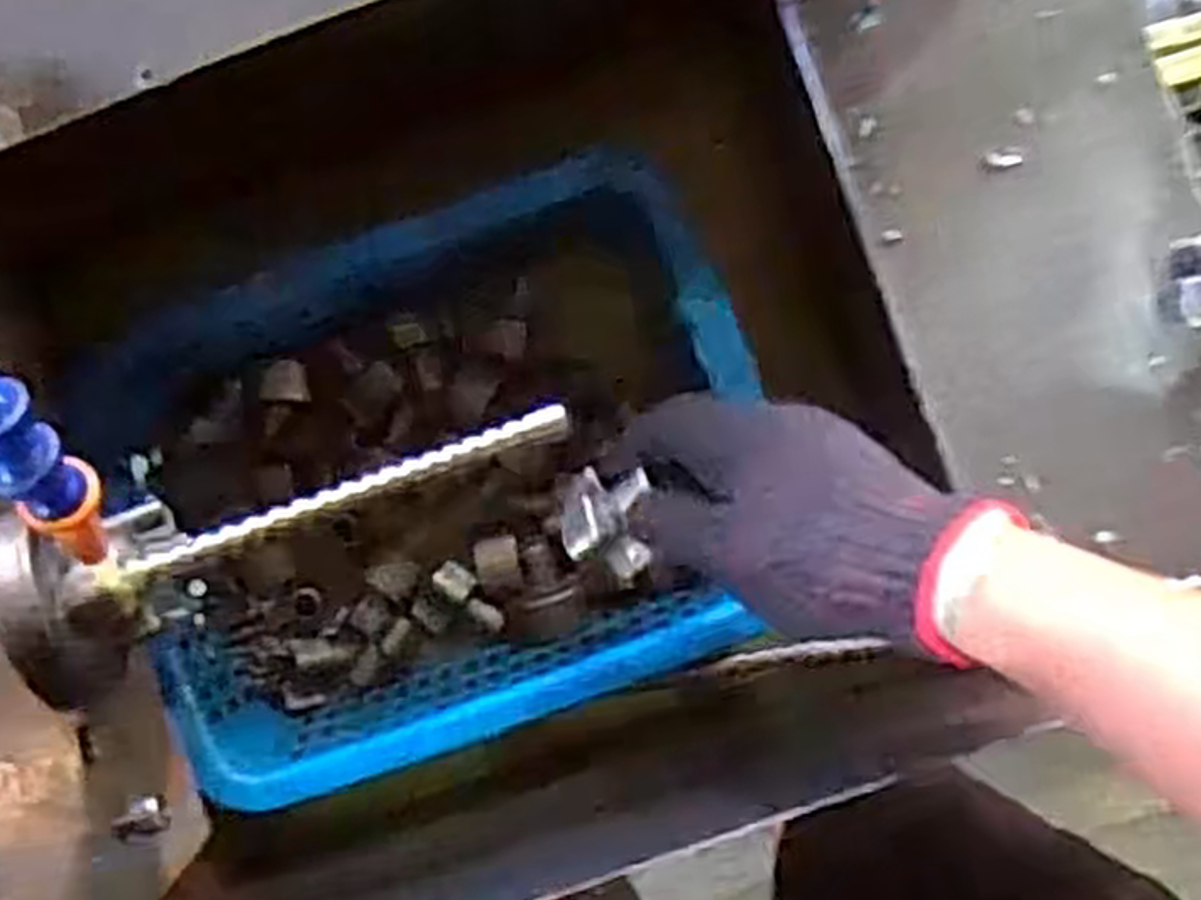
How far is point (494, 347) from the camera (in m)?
0.63
